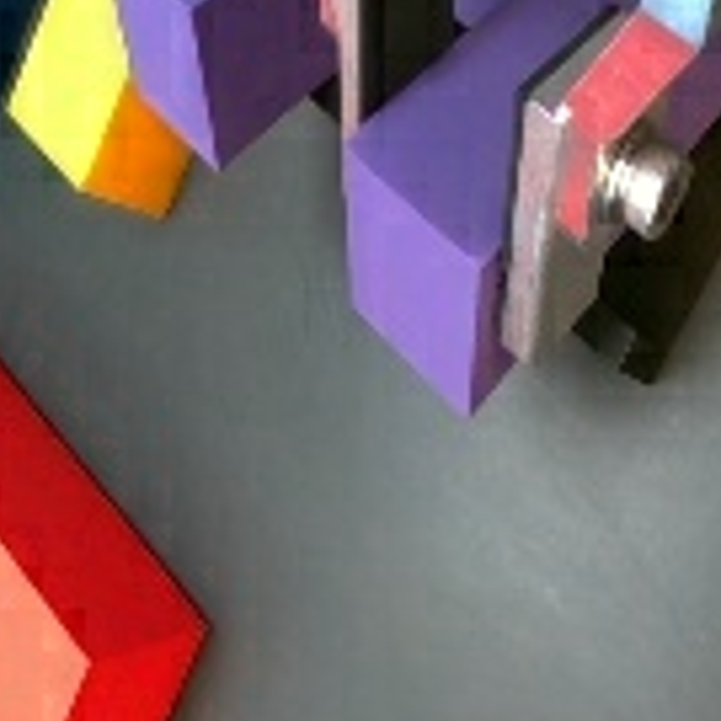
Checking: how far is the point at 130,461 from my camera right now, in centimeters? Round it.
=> 28 cm.
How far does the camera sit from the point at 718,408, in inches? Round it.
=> 8 in.
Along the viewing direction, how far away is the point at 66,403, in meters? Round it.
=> 0.29 m.
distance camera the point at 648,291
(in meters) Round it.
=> 0.20 m.
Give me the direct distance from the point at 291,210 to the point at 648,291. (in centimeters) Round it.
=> 11 cm.
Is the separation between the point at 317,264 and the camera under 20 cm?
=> No.
